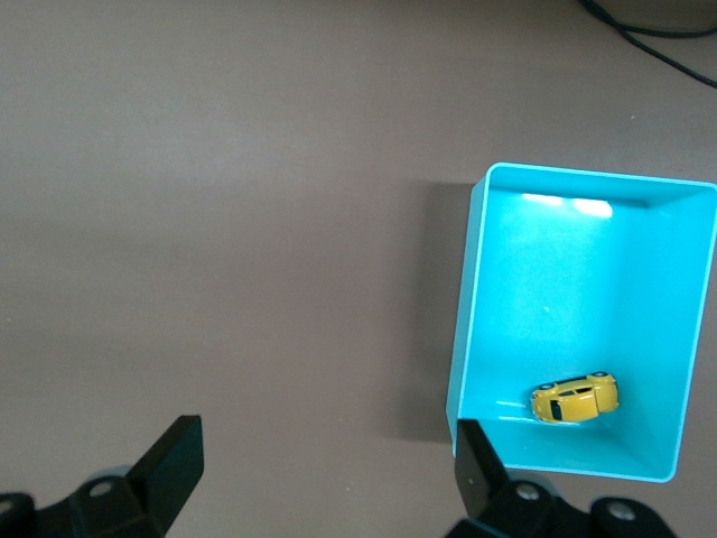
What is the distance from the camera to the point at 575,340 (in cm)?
55.1

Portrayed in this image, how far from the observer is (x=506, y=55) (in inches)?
20.52

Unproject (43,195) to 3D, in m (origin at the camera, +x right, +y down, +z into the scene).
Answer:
(-0.404, -0.096, 0.546)

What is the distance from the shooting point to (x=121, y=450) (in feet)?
1.888

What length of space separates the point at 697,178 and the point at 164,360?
0.712 meters

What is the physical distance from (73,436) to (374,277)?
17.97 inches

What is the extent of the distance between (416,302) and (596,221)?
24.6 centimetres

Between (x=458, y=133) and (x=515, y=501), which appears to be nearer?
(x=515, y=501)

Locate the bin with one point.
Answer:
(476, 337)

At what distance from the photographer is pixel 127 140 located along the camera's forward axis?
538 mm

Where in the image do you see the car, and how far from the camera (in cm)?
(574, 399), 52.1 cm

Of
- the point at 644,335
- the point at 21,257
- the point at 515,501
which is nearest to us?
the point at 515,501

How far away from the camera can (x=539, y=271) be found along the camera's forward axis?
1.784ft

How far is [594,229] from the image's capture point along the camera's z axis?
1.766 feet

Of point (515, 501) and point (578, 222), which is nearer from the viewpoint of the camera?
point (515, 501)

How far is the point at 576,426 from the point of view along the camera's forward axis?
1.827 feet

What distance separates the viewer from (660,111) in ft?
1.720

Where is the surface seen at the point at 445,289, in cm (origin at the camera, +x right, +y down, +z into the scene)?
(10.6, 2.4, 54.9)

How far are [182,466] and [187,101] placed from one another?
0.507 m
